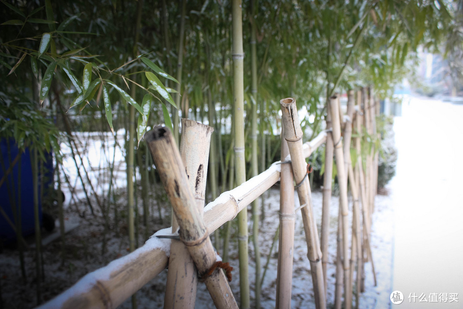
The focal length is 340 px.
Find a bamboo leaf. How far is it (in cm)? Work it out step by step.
Position in the image: (144, 116)
Edge pixels: (138, 144), (149, 93)
Apparent span = sqrt((149 - 138)^2 + (144 - 93)^2) = 52 px
Actual span: about 9.5 cm
Depth = focal length * actual span / apparent span = 340 * 9.5 / 52 = 62.1 cm
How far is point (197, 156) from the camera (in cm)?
51.5
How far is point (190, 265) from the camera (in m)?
0.526
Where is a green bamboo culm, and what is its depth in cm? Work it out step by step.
Position in the image: (37, 222)
Edge pixels: (34, 147), (38, 303)
Apparent span = sqrt((38 - 34)^2 + (303 - 147)^2) = 156 px
Actual span: about 68.5 cm
Depth = focal length * actual span / apparent span = 340 * 68.5 / 156 = 149.3 cm
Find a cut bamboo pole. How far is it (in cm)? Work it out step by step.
Position in the image: (326, 195)
Edge pixels: (325, 295), (329, 104)
Apparent span = sqrt((329 - 325)^2 + (295 - 104)^2) = 191 px
Actual span: about 63.8 cm
Depth = focal length * actual span / apparent span = 340 * 63.8 / 191 = 113.6 cm
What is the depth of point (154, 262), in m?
0.504
